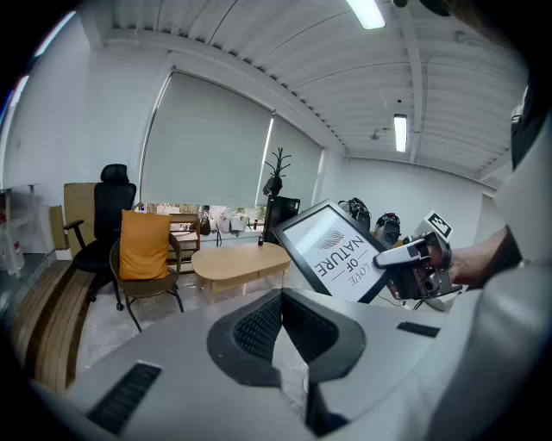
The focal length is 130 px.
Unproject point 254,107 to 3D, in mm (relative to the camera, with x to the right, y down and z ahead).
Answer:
(-397, -1896, 1717)

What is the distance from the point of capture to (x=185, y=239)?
4.014 feet

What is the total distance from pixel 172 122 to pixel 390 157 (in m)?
4.621

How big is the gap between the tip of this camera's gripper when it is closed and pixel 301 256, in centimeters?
10.1

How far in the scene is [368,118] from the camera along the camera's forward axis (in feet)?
5.824

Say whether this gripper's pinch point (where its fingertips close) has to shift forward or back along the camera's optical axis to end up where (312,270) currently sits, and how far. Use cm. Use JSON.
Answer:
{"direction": "forward", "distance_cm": 8.3}

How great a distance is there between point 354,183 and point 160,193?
4405mm

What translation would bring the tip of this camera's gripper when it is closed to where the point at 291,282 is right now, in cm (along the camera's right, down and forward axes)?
(15.4, 76.4, 153.4)

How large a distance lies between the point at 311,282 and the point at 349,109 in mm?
2931

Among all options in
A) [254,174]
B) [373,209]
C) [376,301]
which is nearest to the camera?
[376,301]

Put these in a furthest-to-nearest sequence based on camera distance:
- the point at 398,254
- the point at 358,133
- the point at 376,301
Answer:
the point at 358,133 > the point at 376,301 > the point at 398,254

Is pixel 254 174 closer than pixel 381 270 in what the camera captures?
No

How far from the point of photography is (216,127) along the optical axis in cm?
150.0

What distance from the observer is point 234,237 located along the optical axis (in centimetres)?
197.7

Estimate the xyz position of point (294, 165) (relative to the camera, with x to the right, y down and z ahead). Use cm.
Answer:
(33.3, -120.7, 264.9)

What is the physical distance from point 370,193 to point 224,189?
12.042ft

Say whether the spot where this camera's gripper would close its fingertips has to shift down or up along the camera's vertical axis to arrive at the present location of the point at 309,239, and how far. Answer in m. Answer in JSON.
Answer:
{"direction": "up", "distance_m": 0.024}

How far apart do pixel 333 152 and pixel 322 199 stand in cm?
137.2

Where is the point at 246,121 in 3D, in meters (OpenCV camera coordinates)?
(-0.517, -1.600, 1.723)

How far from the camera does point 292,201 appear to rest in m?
2.080

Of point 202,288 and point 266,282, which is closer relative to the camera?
point 202,288

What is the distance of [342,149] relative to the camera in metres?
3.323

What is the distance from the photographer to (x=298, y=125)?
2.299 metres

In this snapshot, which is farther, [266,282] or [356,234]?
[266,282]

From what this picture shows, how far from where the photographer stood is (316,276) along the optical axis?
0.189 metres

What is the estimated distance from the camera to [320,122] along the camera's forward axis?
2.380m

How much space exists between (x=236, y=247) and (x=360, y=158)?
13.562 feet
